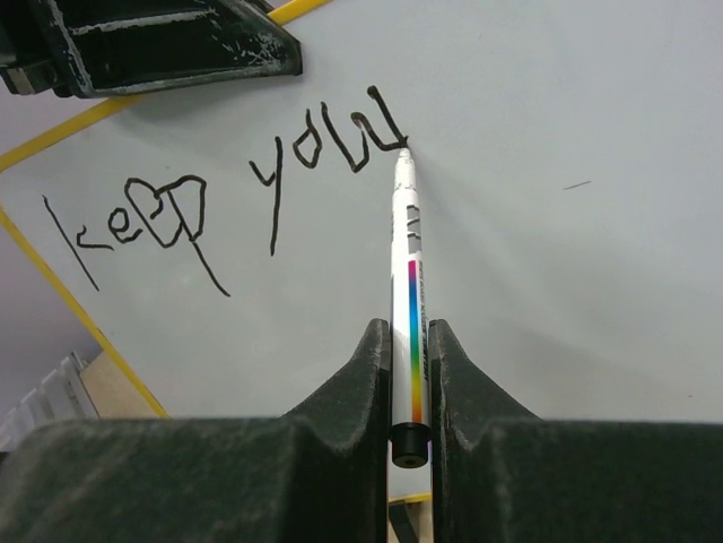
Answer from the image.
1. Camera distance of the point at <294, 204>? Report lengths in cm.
23.3
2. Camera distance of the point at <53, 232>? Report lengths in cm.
28.3
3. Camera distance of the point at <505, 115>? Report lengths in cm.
18.7
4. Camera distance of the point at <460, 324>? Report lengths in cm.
23.8
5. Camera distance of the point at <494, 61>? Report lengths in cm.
17.9
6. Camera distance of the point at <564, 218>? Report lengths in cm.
19.9
